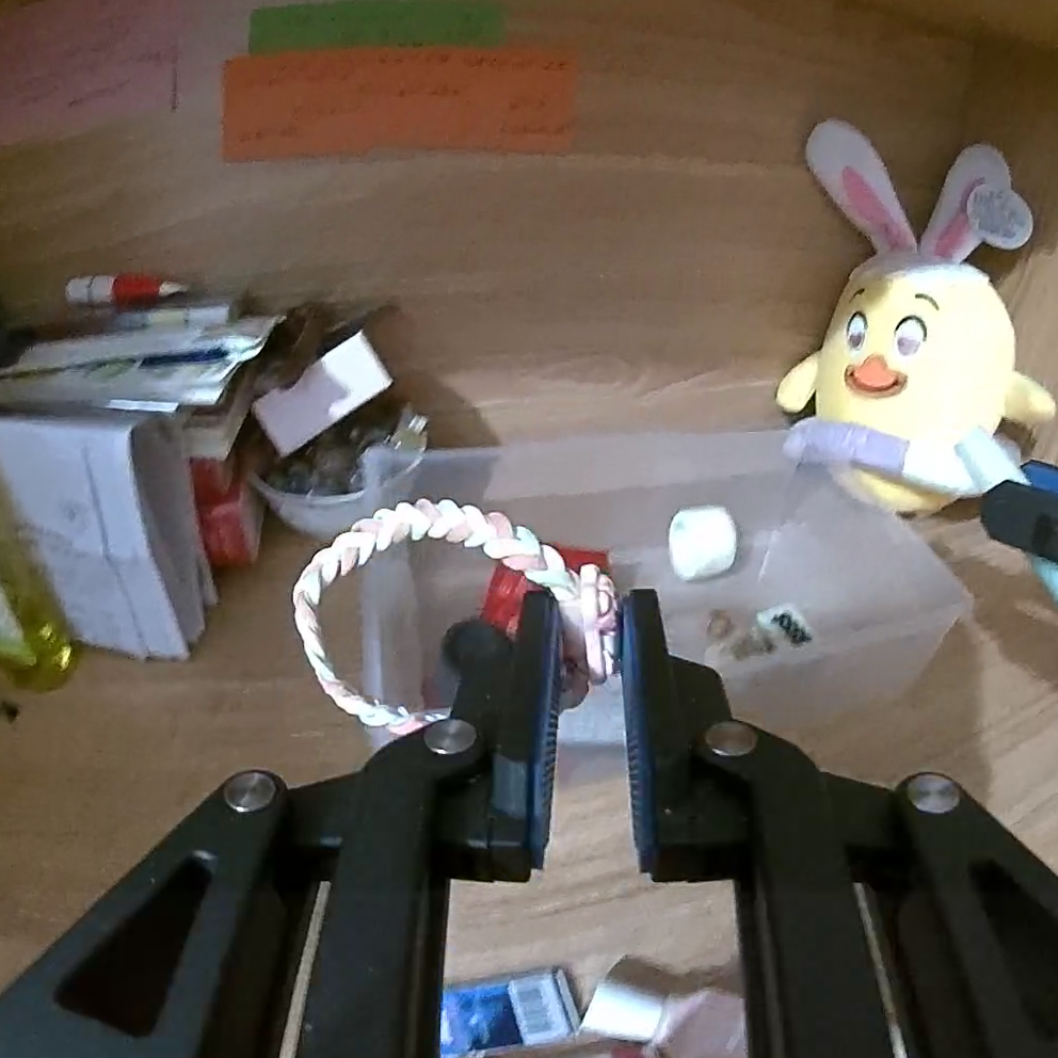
Wider than 10 cm? I mean the white roll.
no

Could you check which is nearer to the camera, the white roll or the blue packet?
the blue packet

